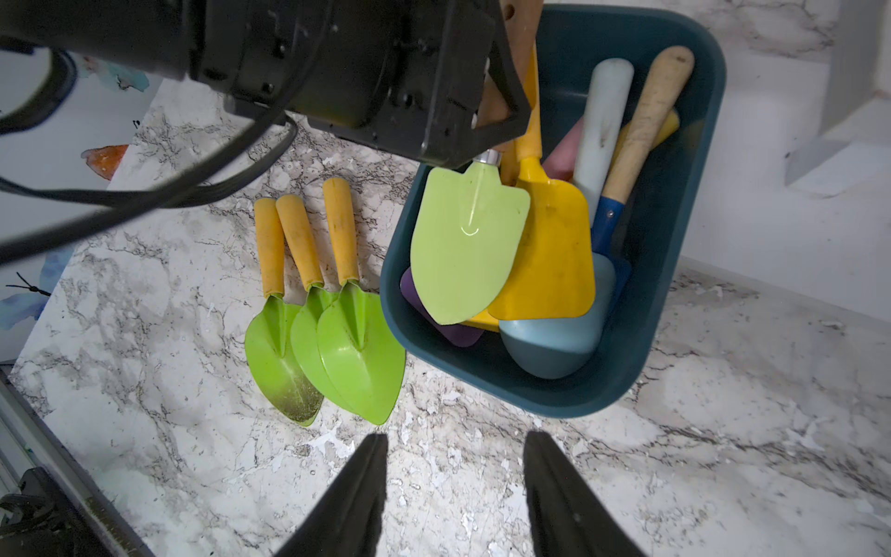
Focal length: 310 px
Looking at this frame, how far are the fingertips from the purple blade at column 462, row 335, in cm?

about 13.5 cm

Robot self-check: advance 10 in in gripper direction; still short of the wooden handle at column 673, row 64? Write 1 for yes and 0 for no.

0

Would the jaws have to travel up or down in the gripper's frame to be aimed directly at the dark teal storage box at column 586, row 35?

up

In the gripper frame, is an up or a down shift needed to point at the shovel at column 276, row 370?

down

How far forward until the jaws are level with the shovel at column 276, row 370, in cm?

about 14.5 cm

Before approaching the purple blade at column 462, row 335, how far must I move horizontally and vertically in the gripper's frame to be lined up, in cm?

right 1.0 cm, down 5.0 cm

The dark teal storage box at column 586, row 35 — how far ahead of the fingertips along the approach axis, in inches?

about 8.2 in

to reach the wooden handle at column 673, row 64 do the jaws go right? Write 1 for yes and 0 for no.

1

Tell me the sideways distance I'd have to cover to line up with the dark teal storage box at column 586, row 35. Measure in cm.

right 9.7 cm

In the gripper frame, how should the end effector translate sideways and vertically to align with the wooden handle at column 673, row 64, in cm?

right 13.3 cm, up 11.0 cm

